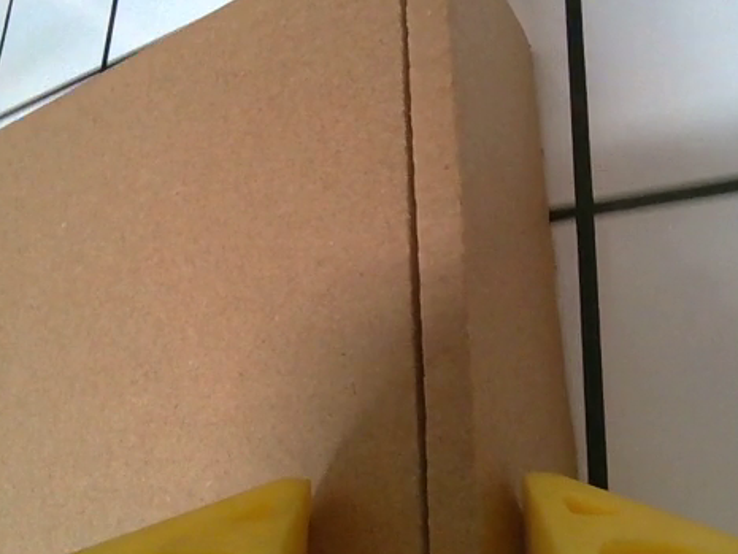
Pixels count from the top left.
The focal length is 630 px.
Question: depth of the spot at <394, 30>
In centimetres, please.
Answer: about 11 cm

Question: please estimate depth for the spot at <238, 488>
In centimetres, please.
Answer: about 11 cm

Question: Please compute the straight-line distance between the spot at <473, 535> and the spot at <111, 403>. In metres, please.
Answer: about 0.08 m

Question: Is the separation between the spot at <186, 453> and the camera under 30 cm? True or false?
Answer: true

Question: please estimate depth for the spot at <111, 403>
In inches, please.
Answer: about 5 in

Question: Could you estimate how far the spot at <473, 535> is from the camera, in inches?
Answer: about 3 in

